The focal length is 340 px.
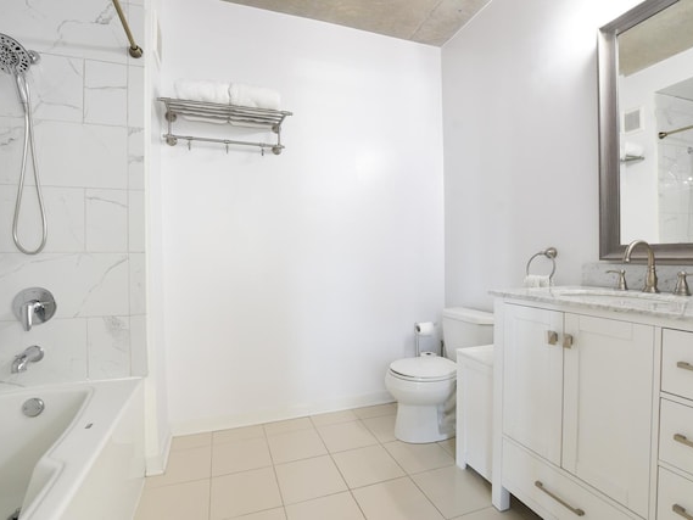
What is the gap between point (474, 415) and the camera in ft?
5.03

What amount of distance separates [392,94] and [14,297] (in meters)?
2.36

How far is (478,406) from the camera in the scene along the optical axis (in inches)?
59.5

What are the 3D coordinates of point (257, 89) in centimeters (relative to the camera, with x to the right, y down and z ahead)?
(-49, -94, 184)

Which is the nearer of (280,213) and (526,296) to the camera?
(526,296)

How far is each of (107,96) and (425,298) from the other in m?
2.14

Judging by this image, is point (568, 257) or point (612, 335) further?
point (568, 257)

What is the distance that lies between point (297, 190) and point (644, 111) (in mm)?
1663

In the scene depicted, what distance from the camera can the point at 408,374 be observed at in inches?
69.1

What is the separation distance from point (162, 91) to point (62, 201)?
83cm

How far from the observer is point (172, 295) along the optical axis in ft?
6.14

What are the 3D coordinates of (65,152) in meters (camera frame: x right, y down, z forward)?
(-1.22, -0.46, 1.42)

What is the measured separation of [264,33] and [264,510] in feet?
8.18

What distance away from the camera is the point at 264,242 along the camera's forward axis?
205 cm

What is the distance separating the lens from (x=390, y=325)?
2.34m

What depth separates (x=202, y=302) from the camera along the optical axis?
1.92 meters

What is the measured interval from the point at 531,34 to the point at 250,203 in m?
1.77

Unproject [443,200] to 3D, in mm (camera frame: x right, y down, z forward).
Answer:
(705, -433, 2468)

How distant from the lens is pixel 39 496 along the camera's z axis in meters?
0.74

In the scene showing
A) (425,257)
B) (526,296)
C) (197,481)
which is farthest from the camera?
(425,257)

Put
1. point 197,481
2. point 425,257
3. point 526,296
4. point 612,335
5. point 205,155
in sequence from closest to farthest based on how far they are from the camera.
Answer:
point 612,335 → point 526,296 → point 197,481 → point 205,155 → point 425,257

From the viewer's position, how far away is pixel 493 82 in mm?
2023
